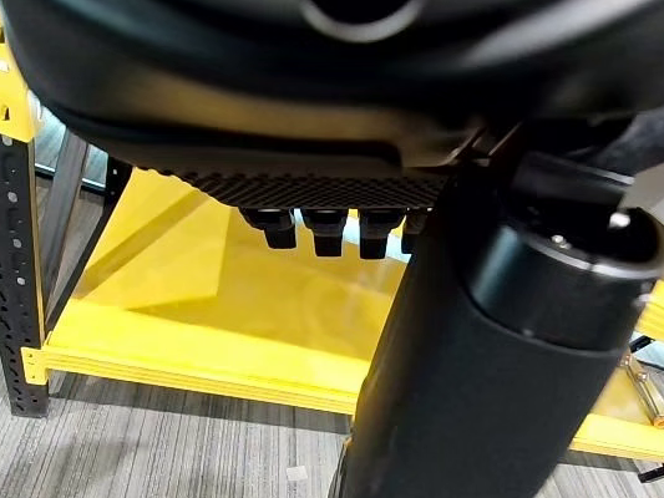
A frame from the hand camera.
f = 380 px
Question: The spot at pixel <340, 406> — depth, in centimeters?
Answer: 66.4 centimetres

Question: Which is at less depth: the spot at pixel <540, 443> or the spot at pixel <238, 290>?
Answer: the spot at pixel <540, 443>

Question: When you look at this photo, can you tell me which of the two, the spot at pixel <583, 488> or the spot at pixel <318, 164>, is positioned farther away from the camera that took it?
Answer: the spot at pixel <583, 488>

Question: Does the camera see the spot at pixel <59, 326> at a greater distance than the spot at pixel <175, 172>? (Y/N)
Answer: Y

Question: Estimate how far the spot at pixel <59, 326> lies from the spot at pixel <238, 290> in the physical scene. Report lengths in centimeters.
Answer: 26.8 centimetres

